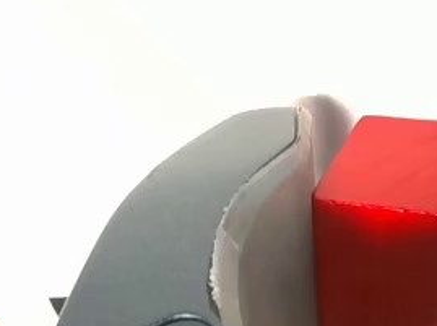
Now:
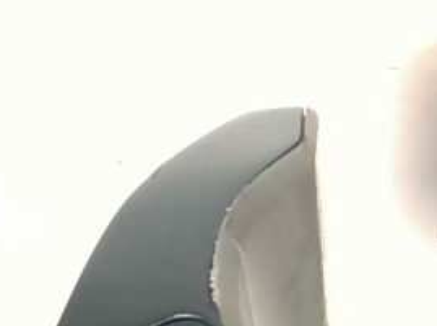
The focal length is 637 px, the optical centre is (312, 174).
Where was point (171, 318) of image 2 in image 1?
on the gripper
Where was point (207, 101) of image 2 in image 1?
out of view
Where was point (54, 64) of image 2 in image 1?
out of view
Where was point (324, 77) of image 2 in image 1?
out of view
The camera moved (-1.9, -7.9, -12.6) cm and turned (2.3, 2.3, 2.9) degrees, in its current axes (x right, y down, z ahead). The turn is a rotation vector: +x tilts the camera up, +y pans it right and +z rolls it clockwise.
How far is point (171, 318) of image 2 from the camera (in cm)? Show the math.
Match in image 1: it moves with the camera, so can't triangulate
Estimated depth ≈ 7.4 cm
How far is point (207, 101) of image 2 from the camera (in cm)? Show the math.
Match in image 1: out of view, so can't triangulate
Estimated depth ≈ 24.9 cm
